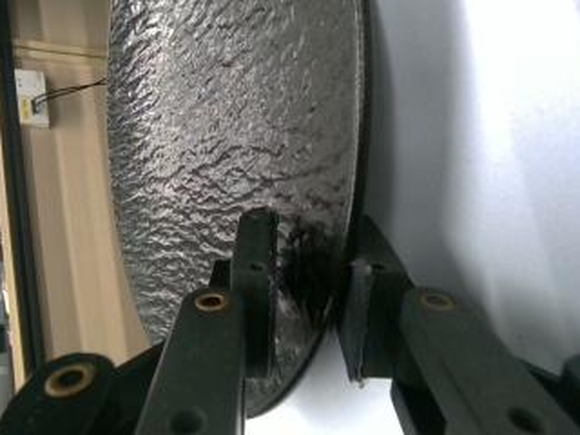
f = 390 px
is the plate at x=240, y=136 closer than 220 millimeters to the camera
Yes.
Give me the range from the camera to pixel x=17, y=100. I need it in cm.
83.8 centimeters.
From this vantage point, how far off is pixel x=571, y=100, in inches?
2.6 inches.
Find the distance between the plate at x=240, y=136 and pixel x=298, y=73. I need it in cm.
3.9 centimeters.
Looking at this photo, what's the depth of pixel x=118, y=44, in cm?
19.9 centimeters.
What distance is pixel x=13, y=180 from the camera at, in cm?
79.3 centimeters.
